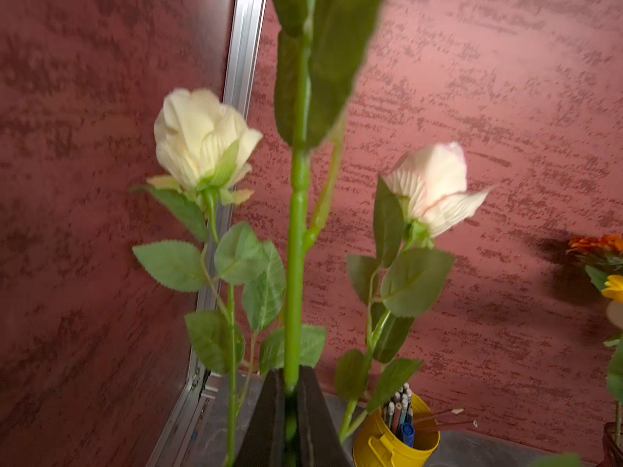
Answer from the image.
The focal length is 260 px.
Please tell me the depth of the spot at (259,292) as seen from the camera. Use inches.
Close to 7.2in.

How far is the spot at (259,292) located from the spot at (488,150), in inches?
Looks like 14.8in.

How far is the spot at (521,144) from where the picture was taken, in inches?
Estimated at 15.1in.

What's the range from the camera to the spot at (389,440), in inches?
Around 14.6in.

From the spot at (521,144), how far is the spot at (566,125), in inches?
Approximately 2.1in.

